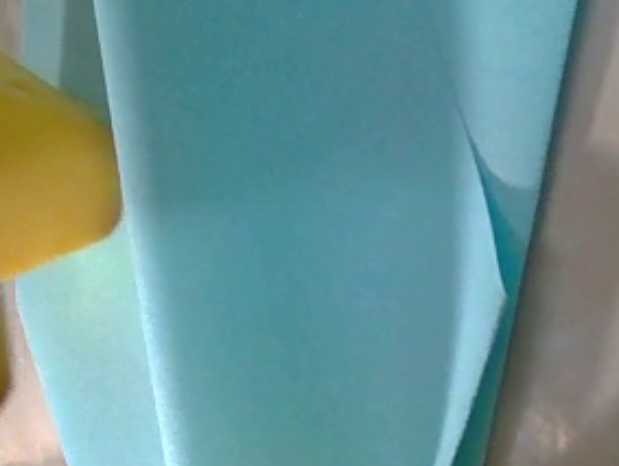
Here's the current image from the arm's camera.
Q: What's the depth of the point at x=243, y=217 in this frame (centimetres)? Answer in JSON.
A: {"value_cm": 9.4}
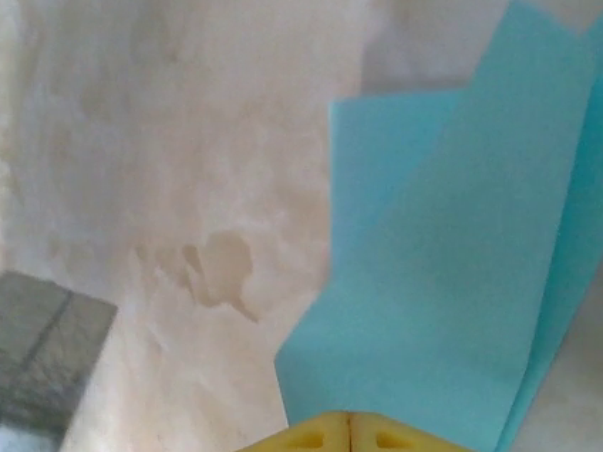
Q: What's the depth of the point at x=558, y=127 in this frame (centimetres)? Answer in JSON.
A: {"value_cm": 10.0}
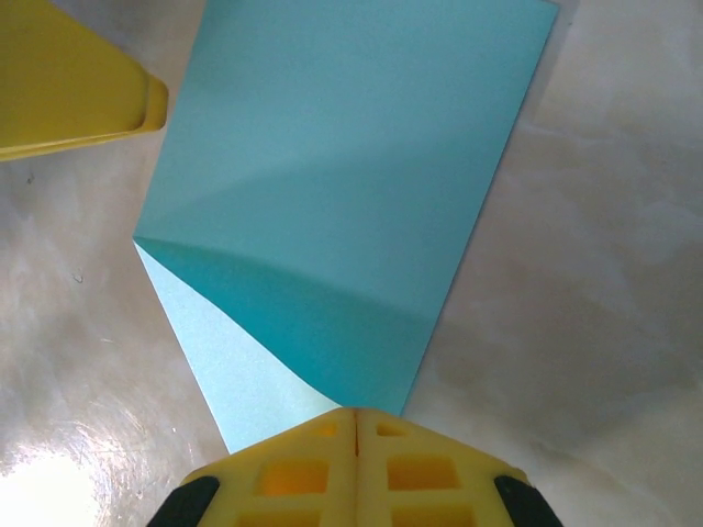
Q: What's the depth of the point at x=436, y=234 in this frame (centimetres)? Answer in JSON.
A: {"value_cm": 12.2}
